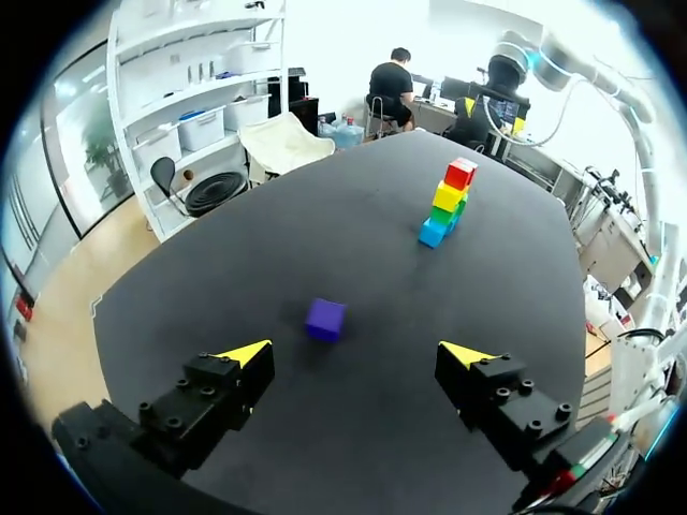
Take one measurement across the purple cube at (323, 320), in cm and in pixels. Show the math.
Real size ~ 3.3 cm
Edge pixels: (307, 316), (342, 325)
Apparent size = sqrt((342 - 307)**2 + (325 - 316)**2) = 36 px
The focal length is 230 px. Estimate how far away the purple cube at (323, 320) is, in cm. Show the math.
Distance from the camera = focal length * real size / apparent size = 230 * 3.3 / 36 = 21.1 cm
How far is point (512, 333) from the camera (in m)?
0.23
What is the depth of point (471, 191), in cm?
47.2
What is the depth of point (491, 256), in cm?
32.5
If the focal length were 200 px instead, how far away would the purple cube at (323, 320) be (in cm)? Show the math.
Distance from the camera = focal length * real size / apparent size = 200 * 3.3 / 36 = 18.3 cm
